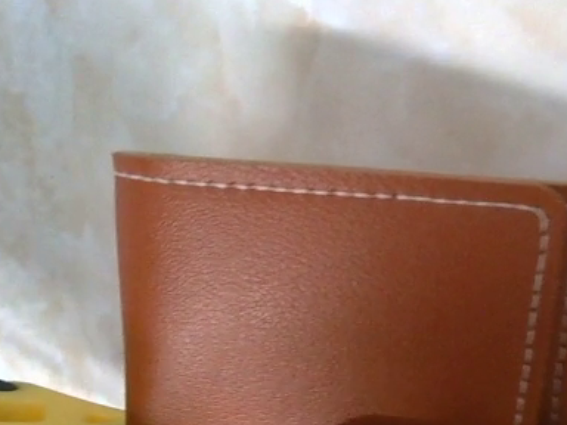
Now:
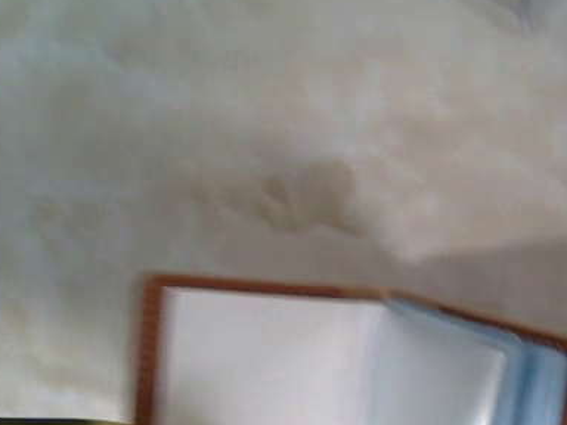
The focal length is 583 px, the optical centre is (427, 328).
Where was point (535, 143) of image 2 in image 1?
out of view
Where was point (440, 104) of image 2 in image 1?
out of view
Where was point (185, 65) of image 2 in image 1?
out of view
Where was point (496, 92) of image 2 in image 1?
out of view
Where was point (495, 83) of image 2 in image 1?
out of view
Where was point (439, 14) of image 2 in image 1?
out of view
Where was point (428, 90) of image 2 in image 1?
out of view
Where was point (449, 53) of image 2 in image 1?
out of view
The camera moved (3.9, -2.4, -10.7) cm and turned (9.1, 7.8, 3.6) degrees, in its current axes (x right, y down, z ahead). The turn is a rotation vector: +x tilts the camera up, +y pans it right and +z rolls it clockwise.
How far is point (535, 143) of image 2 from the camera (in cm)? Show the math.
In image 1: out of view, so can't triangulate
Estimated depth ≈ 18.3 cm
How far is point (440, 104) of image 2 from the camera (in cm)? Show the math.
In image 1: out of view, so can't triangulate
Estimated depth ≈ 19.4 cm
